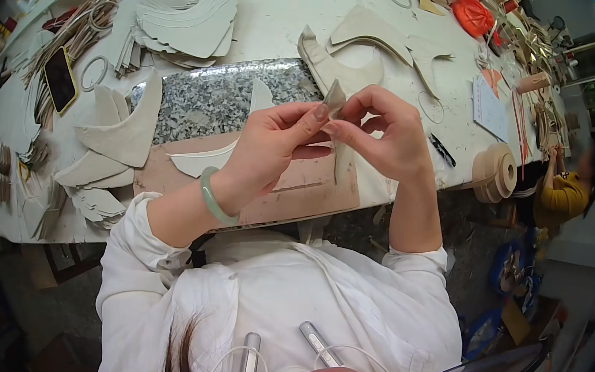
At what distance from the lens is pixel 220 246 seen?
38.0 cm

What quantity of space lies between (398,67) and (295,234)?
0.449 m

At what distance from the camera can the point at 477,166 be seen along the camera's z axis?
1.483 feet

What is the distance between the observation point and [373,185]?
15.82 inches

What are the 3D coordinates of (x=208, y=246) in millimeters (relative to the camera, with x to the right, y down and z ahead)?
(-162, 110, 381)

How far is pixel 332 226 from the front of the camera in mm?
1153

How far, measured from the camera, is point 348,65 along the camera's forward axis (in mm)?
372

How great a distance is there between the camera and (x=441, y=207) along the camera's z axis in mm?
1363

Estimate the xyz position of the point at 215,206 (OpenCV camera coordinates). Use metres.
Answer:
(-0.081, 0.020, 0.211)

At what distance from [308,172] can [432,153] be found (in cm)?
30.3

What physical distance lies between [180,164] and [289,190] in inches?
7.04

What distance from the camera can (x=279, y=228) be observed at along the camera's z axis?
0.470 metres

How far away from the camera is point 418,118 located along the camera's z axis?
186 mm

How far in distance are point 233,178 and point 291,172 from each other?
0.516 ft

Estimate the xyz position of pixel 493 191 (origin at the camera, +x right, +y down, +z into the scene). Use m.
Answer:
(0.496, 0.019, 0.413)

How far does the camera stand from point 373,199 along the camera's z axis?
15.95 inches

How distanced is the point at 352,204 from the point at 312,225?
12.4cm
